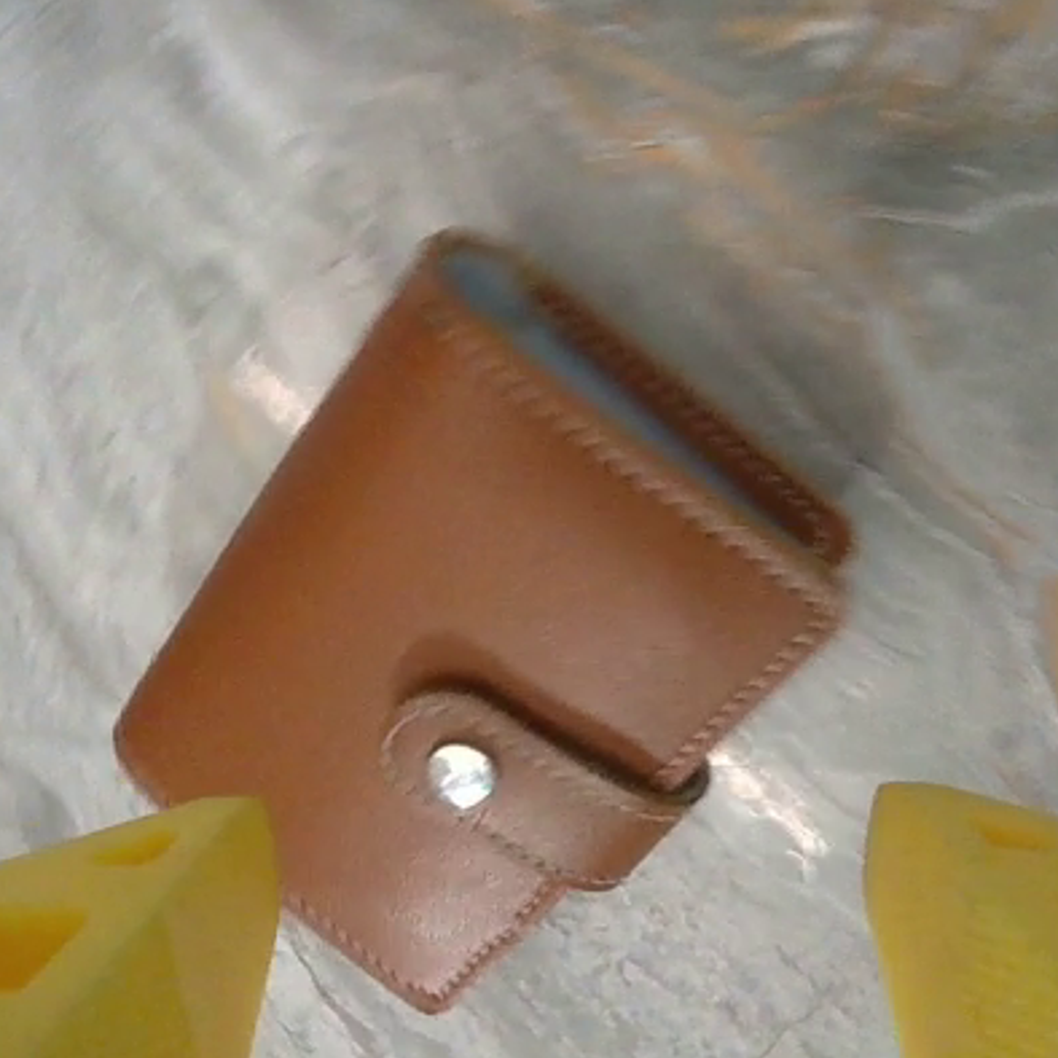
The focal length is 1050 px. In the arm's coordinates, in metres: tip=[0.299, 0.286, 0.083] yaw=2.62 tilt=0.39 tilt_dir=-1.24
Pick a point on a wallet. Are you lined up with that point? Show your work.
Wallet: at (516, 575)
Where the gripper would land: (669, 653)
Offset right in the image ≈ -0.019 m
Offset up in the image ≈ 0.010 m
Image right, in the arm's axes = (cos(yaw), sin(yaw)) = (cos(2.62), sin(2.62)) = (-0.867, 0.498)
Image up, in the arm's axes = (-sin(yaw), cos(yaw)) = (-0.498, -0.867)
Move = offset right × image right + offset up × image up = -0.019 × (-0.867, 0.498) + 0.010 × (-0.498, -0.867) = (0.011, -0.018) m
New position = tip + move = (0.299, 0.286) + (0.011, -0.018) = (0.310, 0.268) m
Length of the move = √(0.011² + (-0.018)²) = 0.021 m
Lined up (within 0.02 m)? 0.021 ≥ 0.02, so no
